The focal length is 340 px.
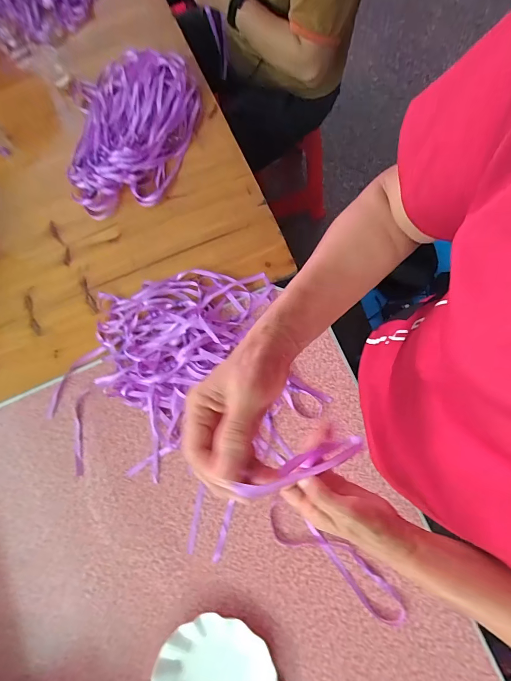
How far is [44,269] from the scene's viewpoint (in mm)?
704

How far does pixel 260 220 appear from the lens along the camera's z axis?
27.00 inches

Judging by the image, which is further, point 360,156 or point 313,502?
point 360,156

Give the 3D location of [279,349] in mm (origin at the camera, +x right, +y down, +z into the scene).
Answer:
(21, 9, 291)

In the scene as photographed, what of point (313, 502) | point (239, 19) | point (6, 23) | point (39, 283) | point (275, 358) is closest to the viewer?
point (275, 358)

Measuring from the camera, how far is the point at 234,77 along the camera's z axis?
1.038 metres

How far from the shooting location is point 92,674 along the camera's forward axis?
1.734ft

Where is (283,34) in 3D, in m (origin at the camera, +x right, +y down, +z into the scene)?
(0.064, -0.649, 0.752)

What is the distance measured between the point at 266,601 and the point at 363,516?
0.347 m

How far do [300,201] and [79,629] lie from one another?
1.432 metres

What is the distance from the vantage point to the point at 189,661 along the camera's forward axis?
518mm

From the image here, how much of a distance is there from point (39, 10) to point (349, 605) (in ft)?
4.550

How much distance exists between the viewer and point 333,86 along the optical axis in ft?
3.078

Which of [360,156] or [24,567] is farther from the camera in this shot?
[360,156]

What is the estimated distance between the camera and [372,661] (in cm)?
50.0

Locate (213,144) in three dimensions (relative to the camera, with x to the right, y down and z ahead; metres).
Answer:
(-0.083, -0.407, 0.734)

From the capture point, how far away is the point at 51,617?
552mm

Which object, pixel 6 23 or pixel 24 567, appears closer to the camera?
pixel 24 567

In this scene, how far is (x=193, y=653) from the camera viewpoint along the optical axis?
0.520 meters

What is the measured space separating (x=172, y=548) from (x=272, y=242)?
578 millimetres

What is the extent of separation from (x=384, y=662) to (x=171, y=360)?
598mm

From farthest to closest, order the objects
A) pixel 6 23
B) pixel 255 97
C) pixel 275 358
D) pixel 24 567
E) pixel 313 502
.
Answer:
pixel 255 97
pixel 6 23
pixel 24 567
pixel 313 502
pixel 275 358

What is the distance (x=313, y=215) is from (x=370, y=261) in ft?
4.023
